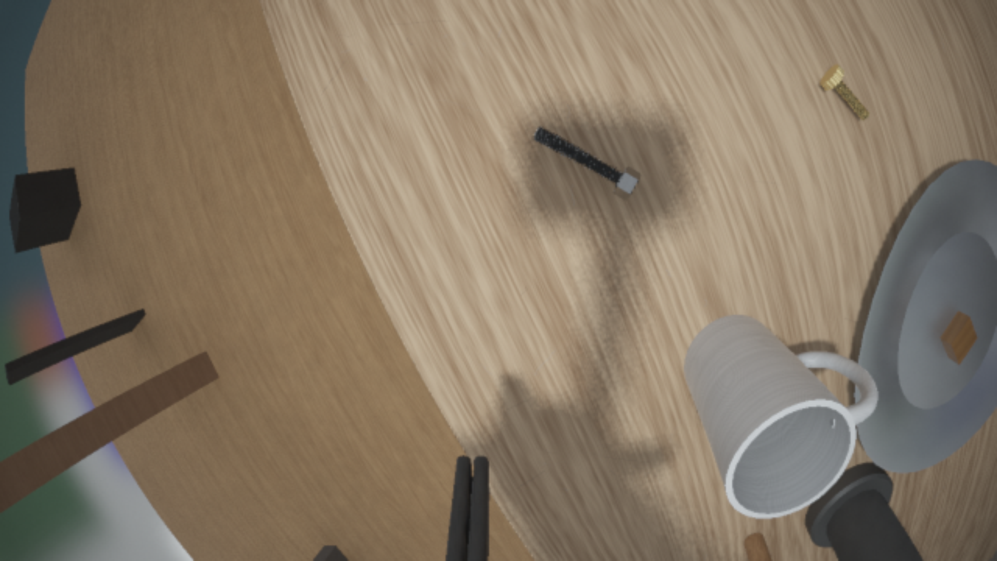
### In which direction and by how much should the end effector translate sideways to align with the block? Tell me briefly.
Around 35.6 centimeters right.

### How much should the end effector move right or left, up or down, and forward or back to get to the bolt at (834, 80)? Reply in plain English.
To get to the bolt at (834, 80): 20.8 centimeters right, 18.3 centimeters up and 6.8 centimeters forward.

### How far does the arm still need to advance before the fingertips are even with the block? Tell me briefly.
Roughly 2.6 centimeters.

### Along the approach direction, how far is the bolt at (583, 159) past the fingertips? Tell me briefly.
Approx. 10.7 centimeters.

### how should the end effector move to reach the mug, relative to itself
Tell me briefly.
It's 12.0 centimeters right, 2.9 centimeters up and 0.4 centimeters forward.

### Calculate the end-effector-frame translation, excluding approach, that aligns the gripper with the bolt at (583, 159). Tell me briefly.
Approximately 5.8 centimeters right and 11.8 centimeters up.

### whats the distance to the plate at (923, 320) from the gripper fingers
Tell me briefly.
33.1 centimeters.

